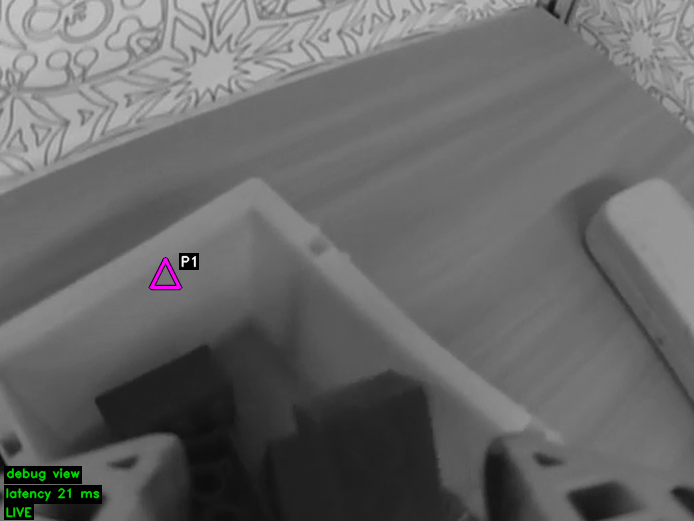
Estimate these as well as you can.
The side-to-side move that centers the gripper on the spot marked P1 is 2.0 in left.
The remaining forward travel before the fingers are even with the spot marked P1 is 3.2 in.
